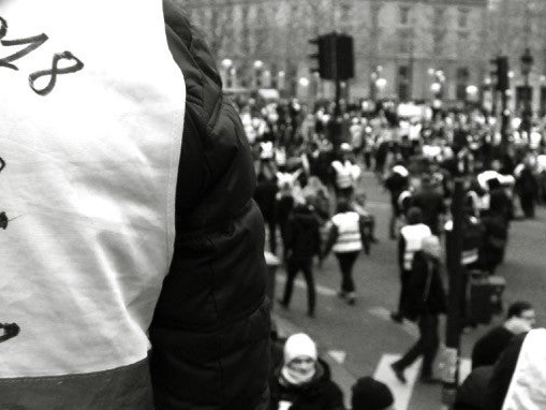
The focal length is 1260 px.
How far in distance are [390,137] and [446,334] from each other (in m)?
26.1

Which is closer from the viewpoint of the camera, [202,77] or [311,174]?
[202,77]

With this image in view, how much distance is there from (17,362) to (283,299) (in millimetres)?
14798

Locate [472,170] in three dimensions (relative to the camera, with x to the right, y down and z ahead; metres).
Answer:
(4.48, -0.78, 28.35)

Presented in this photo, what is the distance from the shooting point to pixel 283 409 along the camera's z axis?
651 cm

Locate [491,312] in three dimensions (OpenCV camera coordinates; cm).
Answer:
(246, 121, 1419)

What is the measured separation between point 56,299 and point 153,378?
8.0 inches

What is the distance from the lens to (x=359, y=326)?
1461cm

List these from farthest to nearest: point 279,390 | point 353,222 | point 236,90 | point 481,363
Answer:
point 236,90, point 353,222, point 279,390, point 481,363

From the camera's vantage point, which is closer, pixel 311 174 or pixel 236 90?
pixel 311 174

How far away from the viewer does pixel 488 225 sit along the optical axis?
17522mm

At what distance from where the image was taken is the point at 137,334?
4.42 ft

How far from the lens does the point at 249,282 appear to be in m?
1.45

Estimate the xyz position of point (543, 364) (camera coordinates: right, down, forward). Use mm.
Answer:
(573, 338, 2671)

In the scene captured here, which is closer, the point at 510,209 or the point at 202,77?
the point at 202,77

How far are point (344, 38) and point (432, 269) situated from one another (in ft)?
11.9

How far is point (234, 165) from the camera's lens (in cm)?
142

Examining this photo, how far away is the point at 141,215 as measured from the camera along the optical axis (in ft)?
4.34

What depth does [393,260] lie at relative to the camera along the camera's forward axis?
66.7 ft

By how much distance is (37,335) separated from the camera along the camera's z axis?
4.22 feet

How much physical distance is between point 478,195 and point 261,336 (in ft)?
58.4

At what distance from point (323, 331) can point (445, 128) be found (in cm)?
2995

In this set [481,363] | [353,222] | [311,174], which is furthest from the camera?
[311,174]
